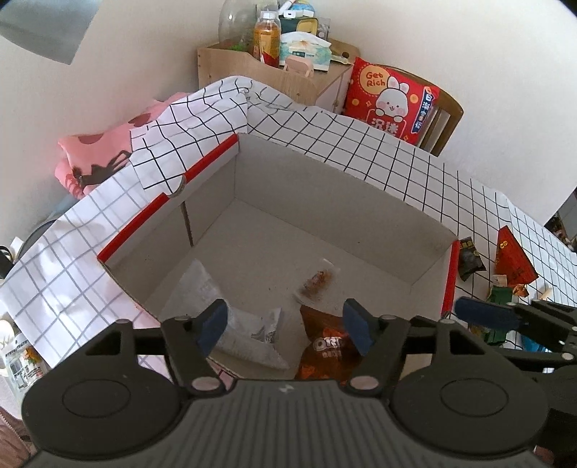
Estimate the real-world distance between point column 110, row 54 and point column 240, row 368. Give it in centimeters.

roughly 58.3 cm

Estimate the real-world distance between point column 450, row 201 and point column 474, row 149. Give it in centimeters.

roughly 81.5 cm

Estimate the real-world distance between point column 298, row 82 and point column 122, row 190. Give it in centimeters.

roughly 45.2 cm

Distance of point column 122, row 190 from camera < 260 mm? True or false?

false

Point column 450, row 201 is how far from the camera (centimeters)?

roughly 44.0 cm

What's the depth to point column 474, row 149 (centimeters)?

roughly 95.0 cm

